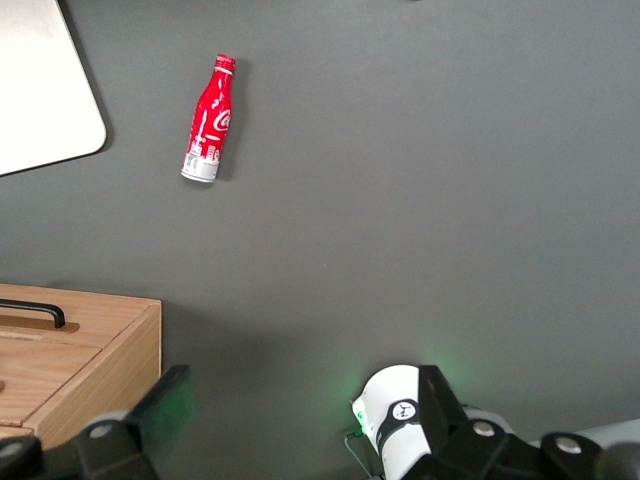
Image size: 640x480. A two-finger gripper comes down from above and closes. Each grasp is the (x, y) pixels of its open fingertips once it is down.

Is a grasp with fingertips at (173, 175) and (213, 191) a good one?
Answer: No

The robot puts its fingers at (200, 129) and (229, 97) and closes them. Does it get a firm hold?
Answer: No

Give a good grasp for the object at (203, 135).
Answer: [[190, 113], [236, 126]]

